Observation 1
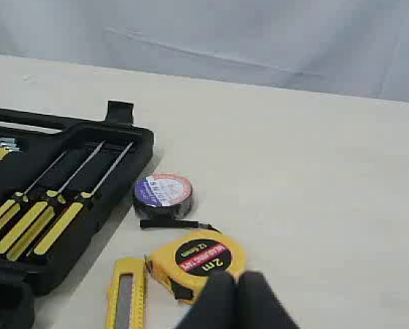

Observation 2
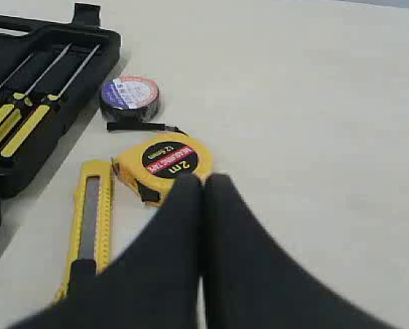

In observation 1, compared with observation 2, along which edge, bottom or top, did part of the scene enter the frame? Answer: Top.
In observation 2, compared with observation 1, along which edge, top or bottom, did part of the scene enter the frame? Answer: Bottom.
